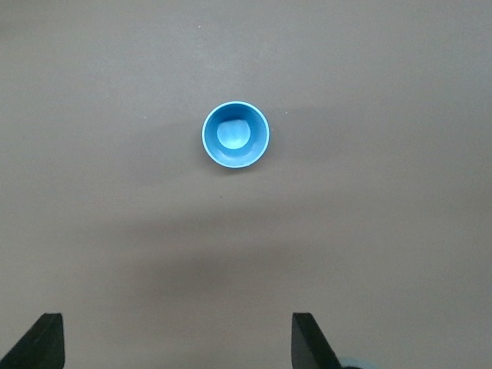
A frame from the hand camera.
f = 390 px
* **the blue cup located at (236, 133) ahead of fingertips along the gripper's pointing direction:** 0.412 m
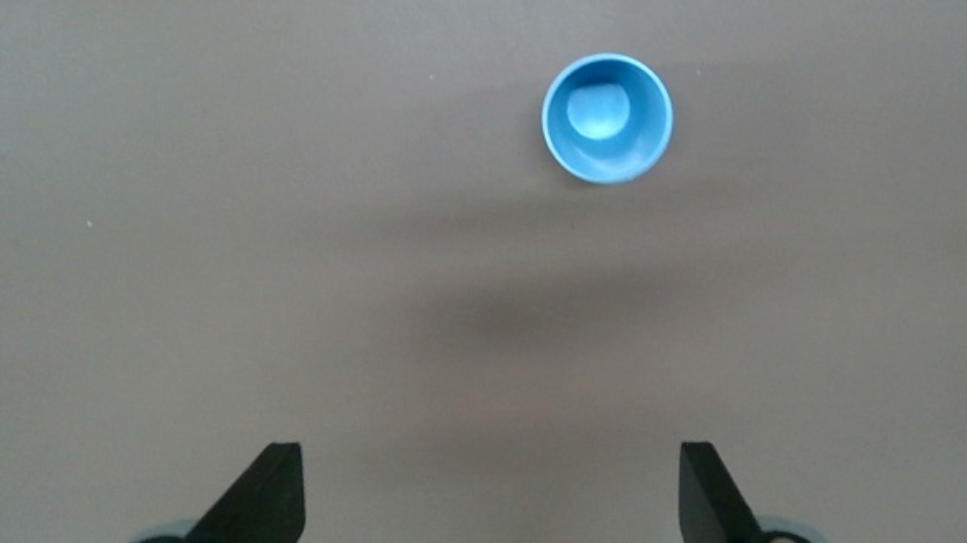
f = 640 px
* **the blue cup located at (606, 108) ahead of fingertips along the gripper's pointing direction:** 0.334 m
